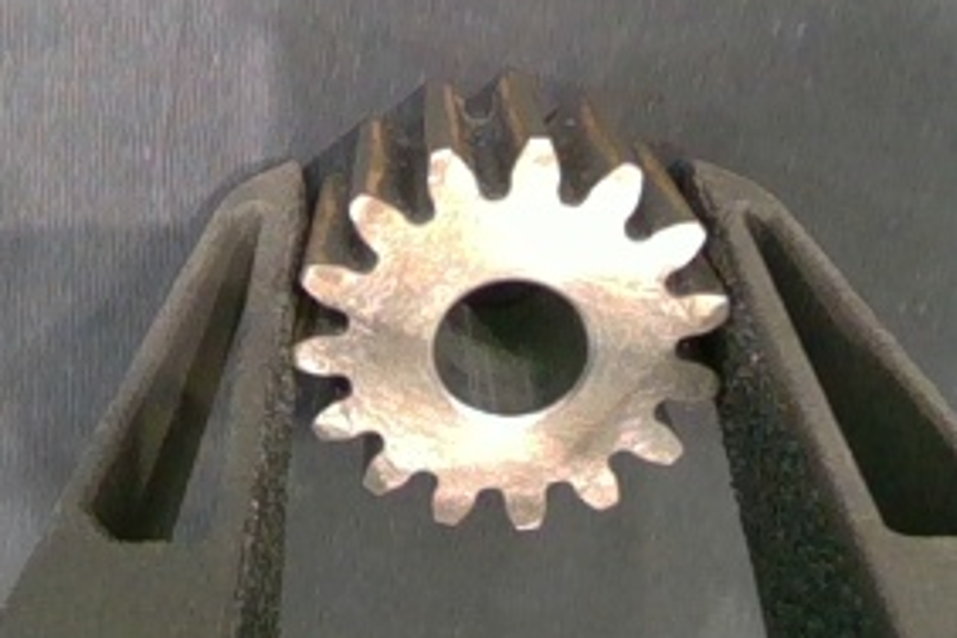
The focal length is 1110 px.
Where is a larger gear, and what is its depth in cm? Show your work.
Position in the image: (503, 235)
Endpoints: (302, 282), (721, 320)
Size in pixels = √((721 − 302)² + (320 − 282)²) = 421 px
Real size ≈ 4.0 cm
Depth = focal length × real size ÷ size in pixels = 1110 × 4.0 ÷ 421 = 10.5 cm
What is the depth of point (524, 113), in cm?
10.5
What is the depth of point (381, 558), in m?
0.14
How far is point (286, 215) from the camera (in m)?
0.11
